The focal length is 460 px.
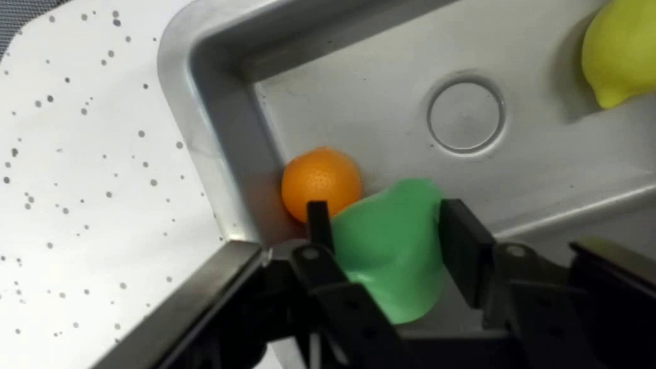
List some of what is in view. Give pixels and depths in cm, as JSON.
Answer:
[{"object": "sink", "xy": [376, 102], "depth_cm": 24.0}, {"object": "orange", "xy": [322, 177], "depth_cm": 21.6}, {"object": "lemon", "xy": [639, 42], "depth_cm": 19.3}, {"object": "round drain", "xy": [465, 114], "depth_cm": 23.5}, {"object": "plastic pear", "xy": [397, 260], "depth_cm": 13.9}, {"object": "white speckled counter", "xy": [72, 223], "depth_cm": 21.4}]

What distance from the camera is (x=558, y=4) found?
0.727 ft

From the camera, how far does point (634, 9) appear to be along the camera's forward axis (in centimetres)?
19.4

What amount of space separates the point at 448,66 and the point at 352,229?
0.12m

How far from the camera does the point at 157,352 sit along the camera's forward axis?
0.287ft

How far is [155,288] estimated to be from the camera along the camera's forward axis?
216 mm

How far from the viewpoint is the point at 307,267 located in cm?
11.9

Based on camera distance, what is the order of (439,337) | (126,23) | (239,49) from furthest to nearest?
1. (239,49)
2. (126,23)
3. (439,337)

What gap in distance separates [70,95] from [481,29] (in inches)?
7.61

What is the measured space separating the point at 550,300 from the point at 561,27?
171mm

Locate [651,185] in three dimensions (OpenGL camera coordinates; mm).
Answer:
(156, -1, -231)

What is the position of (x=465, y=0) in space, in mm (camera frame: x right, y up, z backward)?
(66, 89, -226)

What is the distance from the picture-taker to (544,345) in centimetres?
8.5

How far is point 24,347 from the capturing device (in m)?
0.23

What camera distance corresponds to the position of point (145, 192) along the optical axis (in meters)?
0.21

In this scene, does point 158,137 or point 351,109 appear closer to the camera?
point 158,137

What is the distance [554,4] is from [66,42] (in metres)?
0.22

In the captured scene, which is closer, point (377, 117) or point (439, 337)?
point (439, 337)
